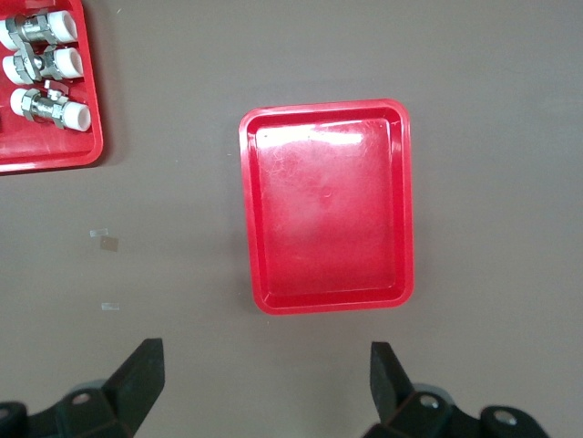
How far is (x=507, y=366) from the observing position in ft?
2.043

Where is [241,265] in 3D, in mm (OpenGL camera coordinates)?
(-88, -77, -602)

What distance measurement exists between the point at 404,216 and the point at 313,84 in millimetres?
256

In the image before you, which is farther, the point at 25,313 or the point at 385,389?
the point at 25,313

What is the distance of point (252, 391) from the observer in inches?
24.90

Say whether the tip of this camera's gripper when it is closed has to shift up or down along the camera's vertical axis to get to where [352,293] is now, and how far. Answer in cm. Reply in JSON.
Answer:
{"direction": "down", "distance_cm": 6.4}

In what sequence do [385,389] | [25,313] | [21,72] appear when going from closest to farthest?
[385,389]
[21,72]
[25,313]

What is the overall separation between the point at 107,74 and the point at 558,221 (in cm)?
78.1

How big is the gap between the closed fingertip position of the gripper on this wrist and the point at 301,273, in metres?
0.439

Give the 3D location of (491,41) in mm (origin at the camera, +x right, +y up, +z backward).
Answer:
(312, 282, -550)

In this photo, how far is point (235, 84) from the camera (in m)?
0.562

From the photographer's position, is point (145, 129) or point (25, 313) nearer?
point (145, 129)

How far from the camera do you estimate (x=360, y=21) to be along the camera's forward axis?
54.7 cm

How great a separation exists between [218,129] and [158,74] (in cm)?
12.8

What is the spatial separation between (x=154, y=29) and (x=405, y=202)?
18.98 inches

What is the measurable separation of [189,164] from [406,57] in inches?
15.27

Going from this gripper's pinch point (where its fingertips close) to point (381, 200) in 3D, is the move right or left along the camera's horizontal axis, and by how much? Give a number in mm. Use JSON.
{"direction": "right", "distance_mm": 156}

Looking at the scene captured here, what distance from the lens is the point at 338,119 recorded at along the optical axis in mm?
563

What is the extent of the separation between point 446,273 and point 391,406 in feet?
1.759

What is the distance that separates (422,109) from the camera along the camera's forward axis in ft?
1.854

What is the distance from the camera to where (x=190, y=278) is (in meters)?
0.606

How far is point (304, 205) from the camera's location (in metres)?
0.586

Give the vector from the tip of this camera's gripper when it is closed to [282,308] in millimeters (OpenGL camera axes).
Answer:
(-7, -86, -417)

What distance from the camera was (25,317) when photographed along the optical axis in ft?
2.020

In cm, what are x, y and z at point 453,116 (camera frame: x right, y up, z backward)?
(25.8, 16.8, -56.6)

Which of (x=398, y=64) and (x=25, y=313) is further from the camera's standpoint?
(x=25, y=313)

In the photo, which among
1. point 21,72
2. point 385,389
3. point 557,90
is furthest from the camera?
point 557,90
